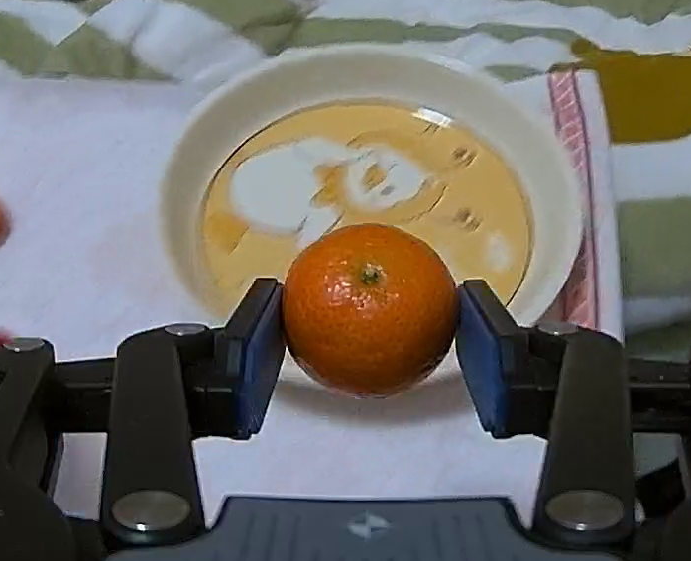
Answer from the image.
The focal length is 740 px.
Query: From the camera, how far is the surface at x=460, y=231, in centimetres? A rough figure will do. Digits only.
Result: 36
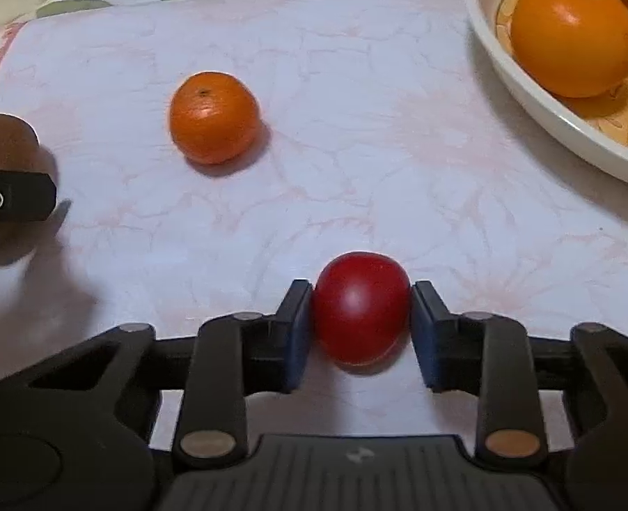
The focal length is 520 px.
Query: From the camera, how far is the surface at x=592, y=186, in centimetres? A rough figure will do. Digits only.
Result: 19
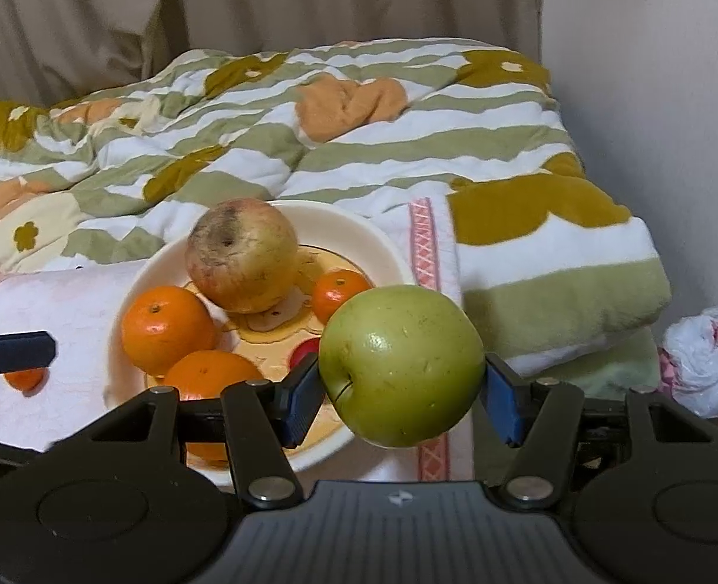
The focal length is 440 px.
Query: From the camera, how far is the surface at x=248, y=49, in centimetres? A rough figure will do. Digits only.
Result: 126
